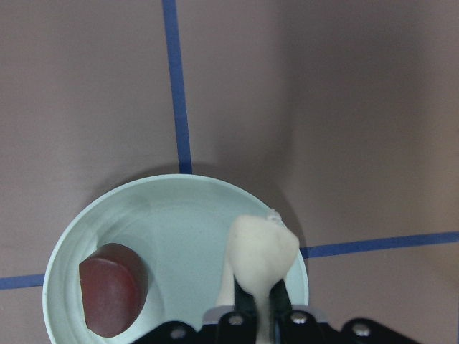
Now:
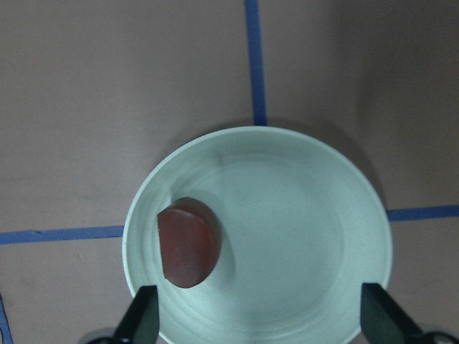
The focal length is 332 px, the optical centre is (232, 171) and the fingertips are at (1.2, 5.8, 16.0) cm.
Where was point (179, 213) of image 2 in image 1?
[102, 262]
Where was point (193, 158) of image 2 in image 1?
[118, 204]
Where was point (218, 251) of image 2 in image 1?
[144, 298]
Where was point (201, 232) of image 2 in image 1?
[125, 280]
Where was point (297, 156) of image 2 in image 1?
[220, 200]
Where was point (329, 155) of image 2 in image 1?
[250, 200]
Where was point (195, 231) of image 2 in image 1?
[118, 280]
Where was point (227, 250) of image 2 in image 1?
[154, 294]
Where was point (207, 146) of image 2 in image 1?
[131, 193]
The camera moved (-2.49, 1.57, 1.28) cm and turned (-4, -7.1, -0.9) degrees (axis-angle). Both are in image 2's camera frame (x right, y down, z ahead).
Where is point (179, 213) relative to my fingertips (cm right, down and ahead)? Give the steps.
Same point in image 1: (102, 262)
Lens distortion: small
With the camera's turn undone = (102, 262) rotated by (4, 7.1, 0.9) degrees = (148, 233)
Shift in x = 148 - 179 = -31 px
Pixels from centre = 148 - 232 = -84 px
Depth = (focal length × move right - pixels from centre × move ahead) / shift = (332 × (-2.49) - (-84) × 1.28) / (-31) = (-826.68 - (-107.52)) / (-31) = -719.16 / (-31) = 23.2 cm
Right of the camera = (x - centre x) × depth / focal length = (179 - 232) × 23.2 / 332 = -3.7 cm
Down from the camera = (y - centre y) × depth / focal length = (213 - 171) × 23.2 / 332 = 2.9 cm
Offset = (right, down, depth) - fingertips = (-3.7, 2.9, 23.2) - (1.2, 5.8, 16.0) = (-4.9, -2.9, 7.2) cm
Between the fingers? no
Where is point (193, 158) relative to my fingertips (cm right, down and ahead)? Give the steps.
Same point in image 1: (118, 204)
Lens distortion: small
With the camera's turn undone = (118, 204) rotated by (4, 7.1, 0.9) degrees = (162, 179)
Shift in x = 162 - 193 = -31 px
Pixels from centre = 162 - 232 = -70 px
Depth = (focal length × move right - pixels from centre × move ahead) / shift = (332 × (-2.49) - (-70) × 1.28) / (-31) = (-826.68 - (-89.6)) / (-31) = -737.08 / (-31) = 23.8 cm
Right of the camera = (x - centre x) × depth / focal length = (193 - 232) × 23.8 / 332 = -2.8 cm
Down from the camera = (y - centre y) × depth / focal length = (158 - 171) × 23.8 / 332 = -0.9 cm
Offset = (right, down, depth) - fingertips = (-2.8, -0.9, 23.8) - (1.2, 5.8, 16.0) = (-4.0, -6.7, 7.8) cm
Between the fingers? no
